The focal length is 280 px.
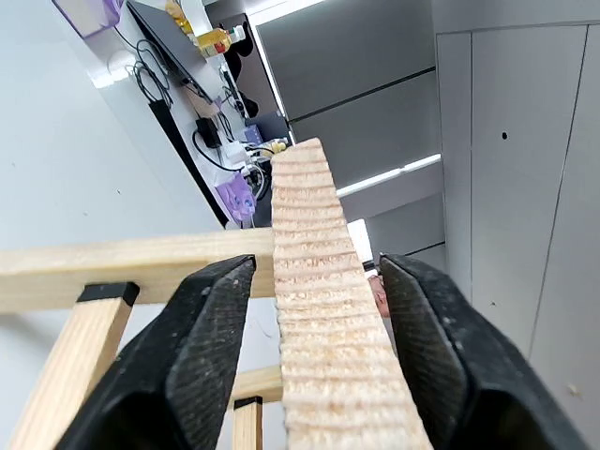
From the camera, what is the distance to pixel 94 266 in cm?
11.9

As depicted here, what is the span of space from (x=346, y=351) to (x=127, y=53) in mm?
581

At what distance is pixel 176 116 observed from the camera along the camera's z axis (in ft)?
1.828

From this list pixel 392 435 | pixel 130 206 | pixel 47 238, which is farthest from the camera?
pixel 130 206

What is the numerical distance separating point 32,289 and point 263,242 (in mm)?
107

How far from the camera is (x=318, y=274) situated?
9.1cm

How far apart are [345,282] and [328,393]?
33mm

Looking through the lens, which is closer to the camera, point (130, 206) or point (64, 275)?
point (64, 275)

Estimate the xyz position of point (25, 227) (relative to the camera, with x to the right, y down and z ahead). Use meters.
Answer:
(-0.213, -0.012, 0.212)

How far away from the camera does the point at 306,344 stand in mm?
73

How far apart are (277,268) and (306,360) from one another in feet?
0.106

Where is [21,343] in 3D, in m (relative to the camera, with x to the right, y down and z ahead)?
(-0.190, 0.066, 0.185)

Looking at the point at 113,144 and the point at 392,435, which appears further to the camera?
the point at 113,144

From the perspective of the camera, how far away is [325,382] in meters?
0.067

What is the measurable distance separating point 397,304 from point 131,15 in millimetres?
699

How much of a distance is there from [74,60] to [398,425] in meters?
0.459

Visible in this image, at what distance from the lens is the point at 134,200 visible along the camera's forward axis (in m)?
0.351

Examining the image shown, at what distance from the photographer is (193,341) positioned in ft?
0.199

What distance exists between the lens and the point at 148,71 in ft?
1.647

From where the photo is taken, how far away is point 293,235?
0.341ft

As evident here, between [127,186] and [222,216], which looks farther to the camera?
[222,216]

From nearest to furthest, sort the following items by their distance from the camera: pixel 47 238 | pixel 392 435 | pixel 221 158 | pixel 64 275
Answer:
pixel 392 435 → pixel 64 275 → pixel 47 238 → pixel 221 158

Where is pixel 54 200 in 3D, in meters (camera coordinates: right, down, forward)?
(-0.219, -0.037, 0.245)
